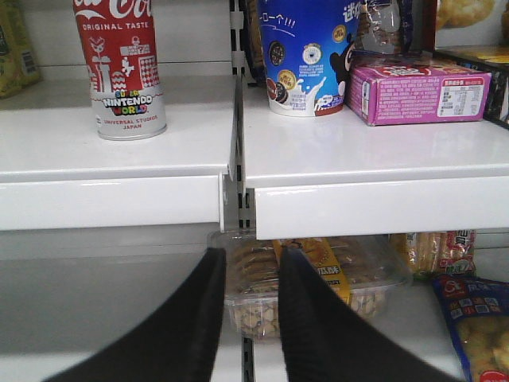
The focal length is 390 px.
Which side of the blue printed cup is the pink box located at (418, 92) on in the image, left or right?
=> Right.
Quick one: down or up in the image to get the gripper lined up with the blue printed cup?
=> Up.
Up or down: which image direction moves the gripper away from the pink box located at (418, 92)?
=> Down.
